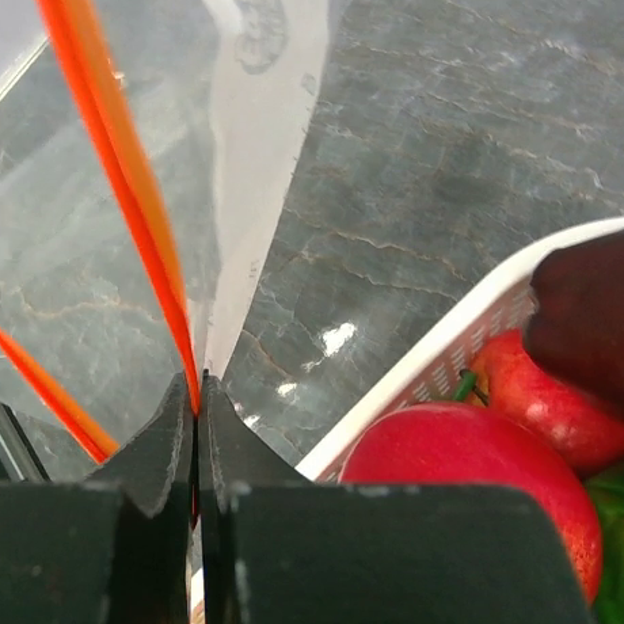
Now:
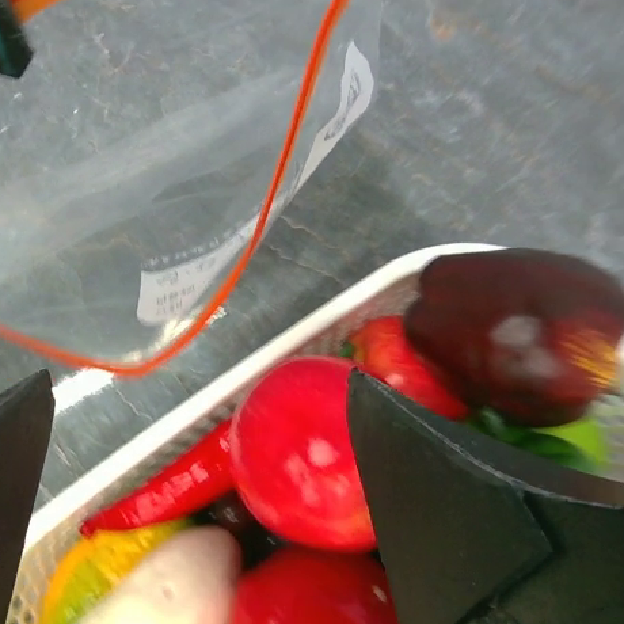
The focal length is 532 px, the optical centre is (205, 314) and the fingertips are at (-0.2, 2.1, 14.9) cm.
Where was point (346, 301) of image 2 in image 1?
[456, 322]
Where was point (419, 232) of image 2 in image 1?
[535, 215]
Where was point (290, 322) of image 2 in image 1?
[398, 355]
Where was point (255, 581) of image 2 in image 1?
out of view
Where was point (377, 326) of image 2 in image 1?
[498, 345]
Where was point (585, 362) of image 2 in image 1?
out of view
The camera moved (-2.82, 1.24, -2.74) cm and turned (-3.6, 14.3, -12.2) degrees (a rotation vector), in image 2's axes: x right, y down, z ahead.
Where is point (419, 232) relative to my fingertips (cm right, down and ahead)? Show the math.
In image 1: (535, 215)
Lens distortion: small
Corrected for the turn = (535, 215) rotated by (3.6, -14.3, 12.2) degrees = (390, 245)
Disparity in x = 390 - 419 = -29 px
Pixels from centre = 390 - 205 = 185 px
Depth = (focal length · move right - pixels from centre · move ahead) / disparity = (532 · (-2.82) - 185 · (-2.74)) / (-29) = (-1500.24 - (-506.9)) / (-29) = -993.34 / (-29) = 34.3 cm
Right of the camera = (x - centre x) · depth / focal length = (419 - 205) · 34.3 / 532 = 13.8 cm
Down from the camera = (y - centre y) · depth / focal length = (232 - 314) · 34.3 / 532 = -5.3 cm
Offset = (right, down, depth) - fingertips = (13.8, -5.3, 34.3) - (-0.2, 2.1, 14.9) = (14.0, -7.4, 19.4) cm
Between the fingers? no
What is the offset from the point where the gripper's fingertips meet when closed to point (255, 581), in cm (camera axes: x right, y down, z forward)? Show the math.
In image 1: out of view, so can't triangulate
Depth ≈ 23.0 cm
Right of the camera = (x - centre x) · depth / focal length = (255 - 205) · 23.0 / 532 = 2.2 cm
Down from the camera = (y - centre y) · depth / focal length = (581 - 314) · 23.0 / 532 = 11.5 cm
Offset = (right, down, depth) - fingertips = (2.2, 11.5, 23.0) - (-0.2, 2.1, 14.9) = (2.4, 9.4, 8.1) cm
Between the fingers? no
